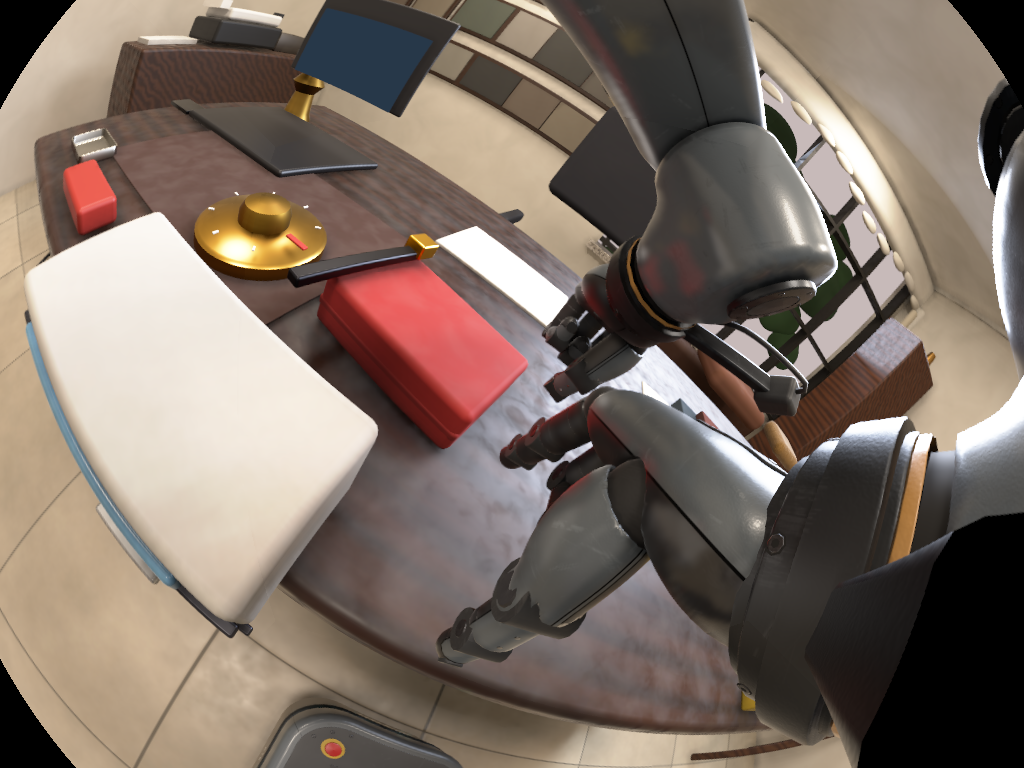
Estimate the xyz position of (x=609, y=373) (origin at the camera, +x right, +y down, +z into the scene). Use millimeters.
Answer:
(71, -8, 247)

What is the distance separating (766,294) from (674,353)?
2.27 meters

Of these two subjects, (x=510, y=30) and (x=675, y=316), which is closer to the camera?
(x=675, y=316)

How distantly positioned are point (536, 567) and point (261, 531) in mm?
100

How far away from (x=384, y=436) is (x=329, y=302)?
0.467 feet

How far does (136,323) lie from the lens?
0.321ft

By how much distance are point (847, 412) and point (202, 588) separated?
117.05 inches

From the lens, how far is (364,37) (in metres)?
0.46

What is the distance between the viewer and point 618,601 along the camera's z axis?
0.32 m

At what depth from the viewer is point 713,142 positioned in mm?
99

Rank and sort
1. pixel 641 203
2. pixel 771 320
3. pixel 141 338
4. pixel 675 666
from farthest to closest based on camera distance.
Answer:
pixel 771 320
pixel 641 203
pixel 675 666
pixel 141 338

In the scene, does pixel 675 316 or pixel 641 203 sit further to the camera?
pixel 641 203

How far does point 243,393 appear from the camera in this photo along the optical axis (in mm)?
124

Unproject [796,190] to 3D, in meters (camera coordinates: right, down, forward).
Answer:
(0.106, -0.072, 0.086)

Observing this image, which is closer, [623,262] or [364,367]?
[623,262]

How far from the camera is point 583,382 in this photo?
252 millimetres

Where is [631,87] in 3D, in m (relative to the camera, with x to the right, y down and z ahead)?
(0.042, -0.104, 0.087)

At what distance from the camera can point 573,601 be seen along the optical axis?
8.0cm

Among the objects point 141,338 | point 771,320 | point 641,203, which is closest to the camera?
point 141,338

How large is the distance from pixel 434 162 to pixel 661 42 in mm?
3096

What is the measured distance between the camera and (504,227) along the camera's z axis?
2.886 feet

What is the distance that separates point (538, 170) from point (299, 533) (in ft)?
9.32

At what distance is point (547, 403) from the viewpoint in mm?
476
